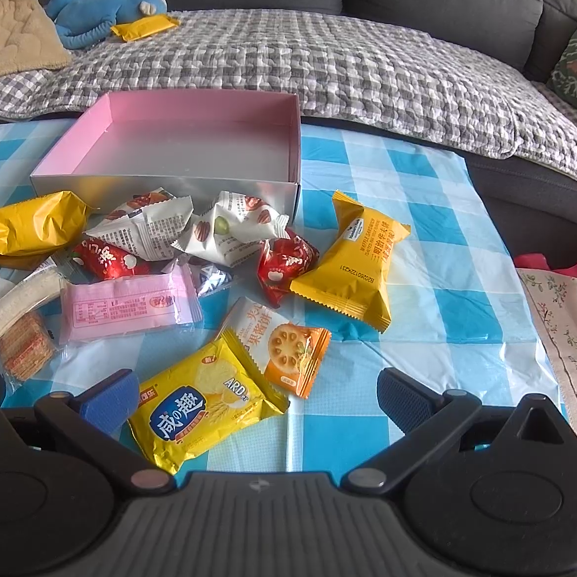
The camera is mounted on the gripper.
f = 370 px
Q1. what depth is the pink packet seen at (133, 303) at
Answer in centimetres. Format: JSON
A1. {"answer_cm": 22.6}

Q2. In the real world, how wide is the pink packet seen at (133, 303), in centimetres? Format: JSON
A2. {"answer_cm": 3.6}

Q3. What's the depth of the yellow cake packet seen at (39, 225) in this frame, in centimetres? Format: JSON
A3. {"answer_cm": 25.5}

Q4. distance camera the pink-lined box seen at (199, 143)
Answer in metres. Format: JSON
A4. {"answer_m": 0.403}

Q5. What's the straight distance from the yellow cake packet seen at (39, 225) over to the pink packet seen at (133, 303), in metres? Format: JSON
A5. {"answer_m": 0.115}

